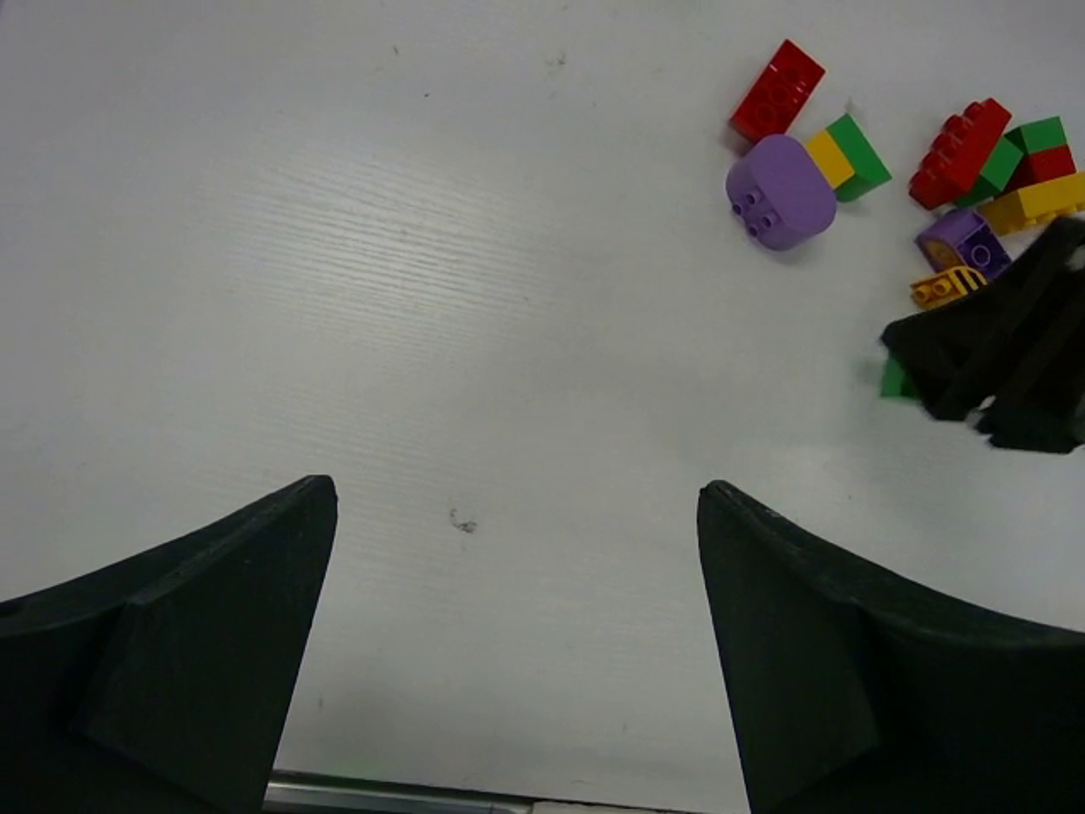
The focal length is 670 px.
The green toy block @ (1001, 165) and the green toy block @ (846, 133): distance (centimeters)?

10.6

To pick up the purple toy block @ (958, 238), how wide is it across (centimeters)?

4.1

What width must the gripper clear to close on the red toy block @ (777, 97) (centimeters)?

3.1

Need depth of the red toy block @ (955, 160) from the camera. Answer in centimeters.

39.6

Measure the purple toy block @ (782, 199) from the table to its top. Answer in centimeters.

3.2

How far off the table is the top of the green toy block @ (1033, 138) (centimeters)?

3.0

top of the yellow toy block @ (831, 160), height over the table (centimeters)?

3.1

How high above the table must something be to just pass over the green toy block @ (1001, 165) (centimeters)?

3.0

